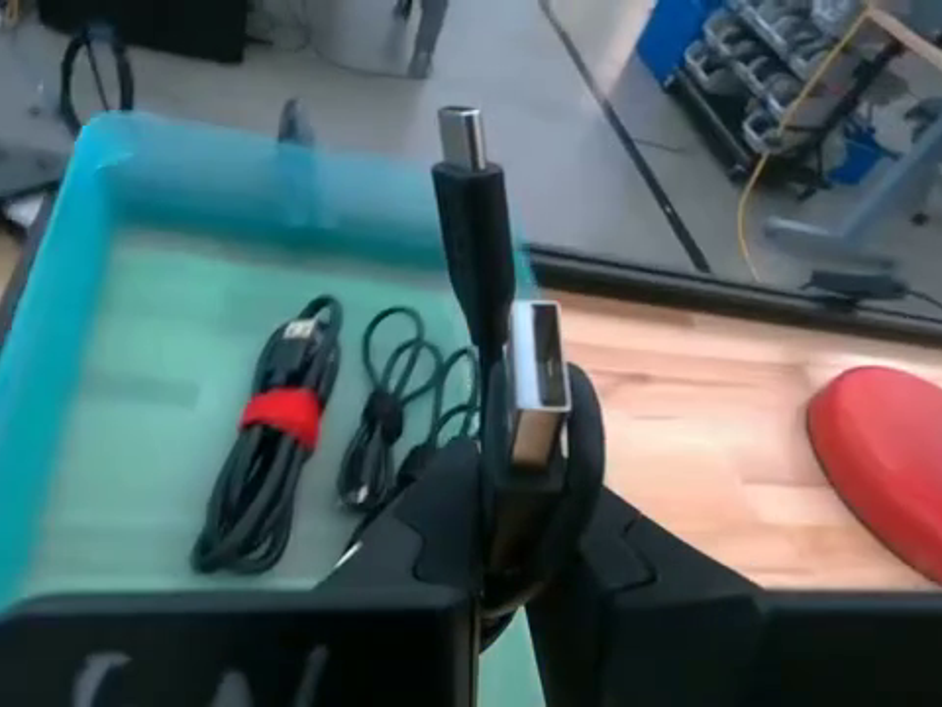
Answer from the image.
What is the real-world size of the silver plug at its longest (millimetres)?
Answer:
18
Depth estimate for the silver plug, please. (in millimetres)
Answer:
68
